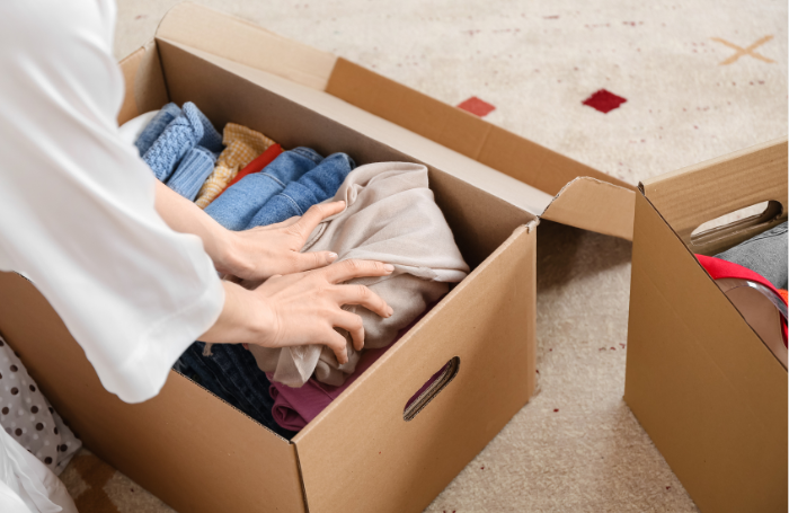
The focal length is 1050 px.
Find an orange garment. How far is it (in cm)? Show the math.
Pixel: (257, 164)
Edge pixels: (216, 196), (281, 147)
Apparent size = √((281 − 216)² + (196 − 147)²) = 81 px
True size ≈ 10.2 cm
Depth = focal length × true size / apparent size = 1050 × 10.2 / 81 = 132.2 cm
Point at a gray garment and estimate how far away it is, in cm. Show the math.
Pixel: (388, 239)
Edge pixels: (300, 386), (426, 169)
Apparent size = √((426 − 300)² + (386 − 169)²) = 251 px
True size ≈ 26.8 cm
Depth = focal length × true size / apparent size = 1050 × 26.8 / 251 = 112.1 cm
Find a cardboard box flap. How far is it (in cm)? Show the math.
Pixel: (389, 135)
Edge pixels: (166, 41), (548, 203)
Apparent size = √((548 − 166)² + (203 − 41)²) = 415 px
True size ≈ 51.0 cm
Depth = focal length × true size / apparent size = 1050 × 51.0 / 415 = 129.0 cm
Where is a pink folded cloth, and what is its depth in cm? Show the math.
Pixel: (325, 394)
Edge pixels: (273, 414), (431, 306)
Apparent size = √((431 − 273)² + (414 − 306)²) = 191 px
True size ≈ 19.7 cm
Depth = focal length × true size / apparent size = 1050 × 19.7 / 191 = 108.3 cm
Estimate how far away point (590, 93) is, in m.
1.710
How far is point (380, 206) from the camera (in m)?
1.152
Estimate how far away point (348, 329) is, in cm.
104.0
